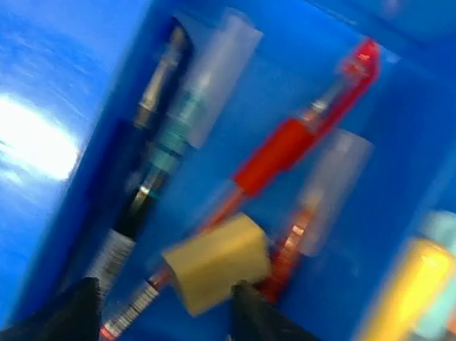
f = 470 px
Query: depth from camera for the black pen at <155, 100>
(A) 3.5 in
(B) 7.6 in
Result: (B)
